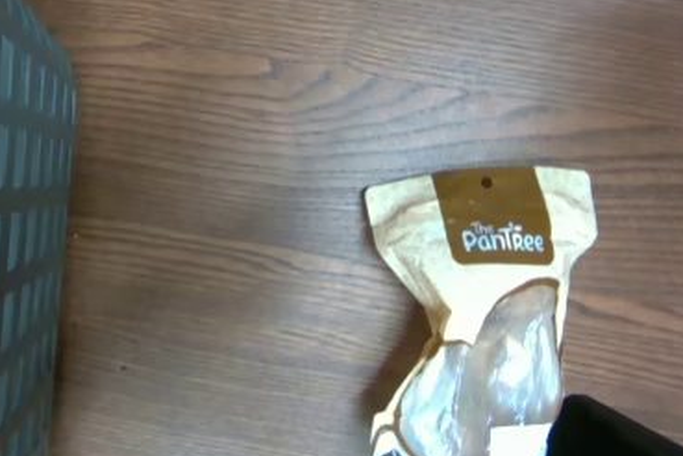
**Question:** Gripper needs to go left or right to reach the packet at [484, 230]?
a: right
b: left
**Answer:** a

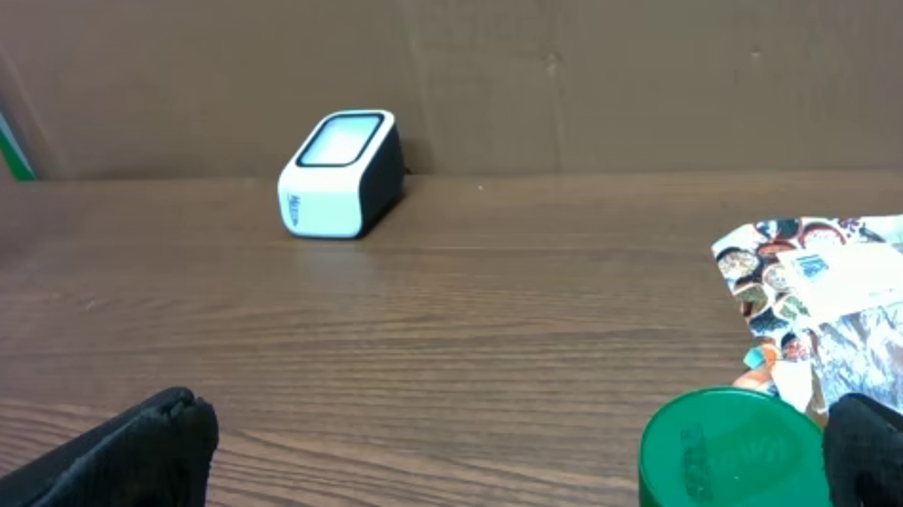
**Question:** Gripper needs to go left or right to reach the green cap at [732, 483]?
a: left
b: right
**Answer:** b

